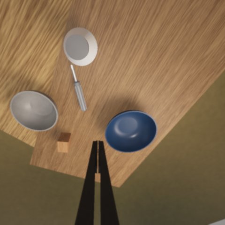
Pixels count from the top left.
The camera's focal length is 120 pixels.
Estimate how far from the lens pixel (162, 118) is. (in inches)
14.0 inches

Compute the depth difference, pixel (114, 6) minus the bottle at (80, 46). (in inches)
2.8 inches

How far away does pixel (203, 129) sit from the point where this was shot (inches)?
65.3 inches

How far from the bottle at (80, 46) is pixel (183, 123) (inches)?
67.1 inches

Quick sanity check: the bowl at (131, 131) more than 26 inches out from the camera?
no

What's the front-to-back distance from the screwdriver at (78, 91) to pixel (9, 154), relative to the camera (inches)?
50.0 inches

